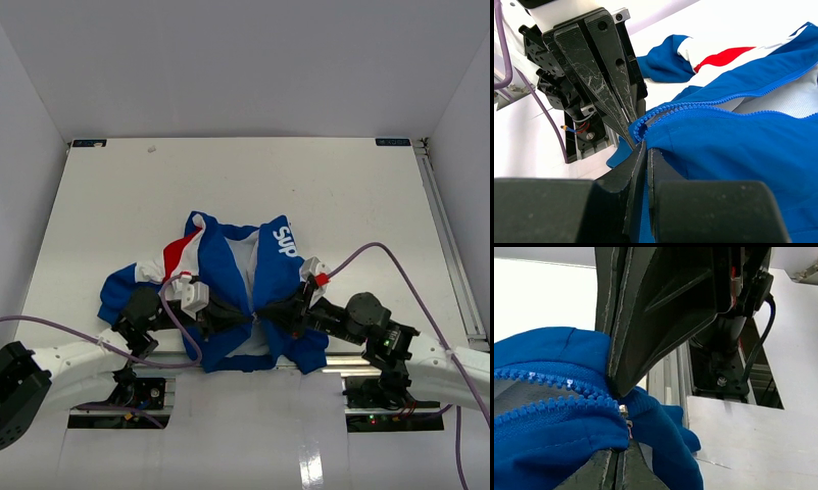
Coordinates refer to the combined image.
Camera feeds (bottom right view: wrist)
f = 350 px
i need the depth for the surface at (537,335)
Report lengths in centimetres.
Looks like 15.4 centimetres.
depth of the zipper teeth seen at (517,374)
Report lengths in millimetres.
Its depth is about 134 millimetres.
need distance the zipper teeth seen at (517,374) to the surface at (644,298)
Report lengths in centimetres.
Looks like 6.2 centimetres.
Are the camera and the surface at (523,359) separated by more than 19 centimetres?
No
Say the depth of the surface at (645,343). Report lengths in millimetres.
It's 159 millimetres away.
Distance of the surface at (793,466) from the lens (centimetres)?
The surface at (793,466) sits about 36.3 centimetres away.
